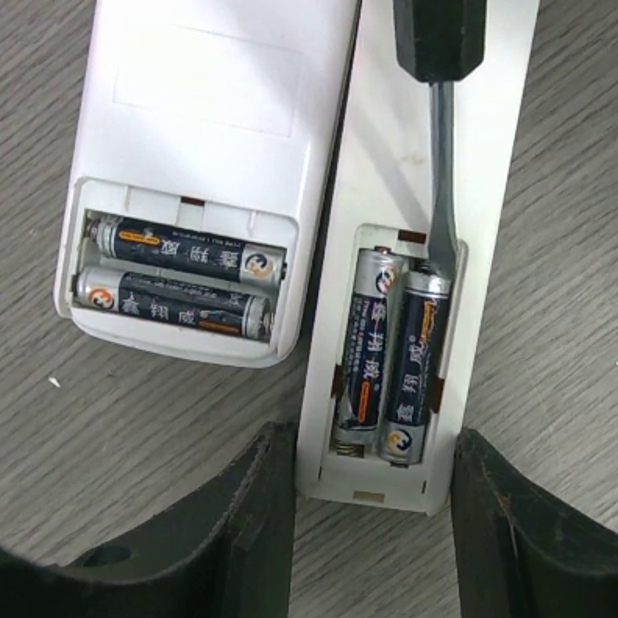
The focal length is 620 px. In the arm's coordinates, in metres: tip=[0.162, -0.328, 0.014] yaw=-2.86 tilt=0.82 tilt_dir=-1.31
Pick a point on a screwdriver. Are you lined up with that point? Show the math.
Screwdriver: at (437, 24)
Where the gripper would land, going straight down: (374, 445)
Gap right in the picture ≈ 0.008 m
Gap up in the picture ≈ 0.071 m
Picture right, in the arm's axes = (cos(yaw), sin(yaw)) = (cos(-2.86), sin(-2.86)) = (-0.961, -0.278)
Picture up, in the arm's axes = (-sin(yaw), cos(yaw)) = (0.278, -0.961)
Move = gap right · picture right + gap up · picture up = 0.008 · (-0.961, -0.278) + 0.071 · (0.278, -0.961) = (0.012, -0.070) m
Goal = tip + move = (0.162, -0.328) + (0.012, -0.070) = (0.174, -0.398) m
Distance to move = √(0.012² + (-0.070)²) = 0.071 m
Lined up (within 0.02 m)? 0.071 ≥ 0.02, so no
